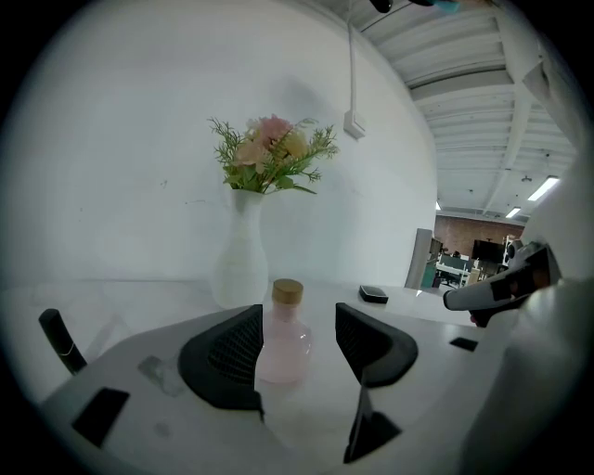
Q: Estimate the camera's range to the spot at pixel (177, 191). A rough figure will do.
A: About 23 cm
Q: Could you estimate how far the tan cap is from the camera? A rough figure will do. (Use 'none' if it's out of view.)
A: About 12 cm
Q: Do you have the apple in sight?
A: No
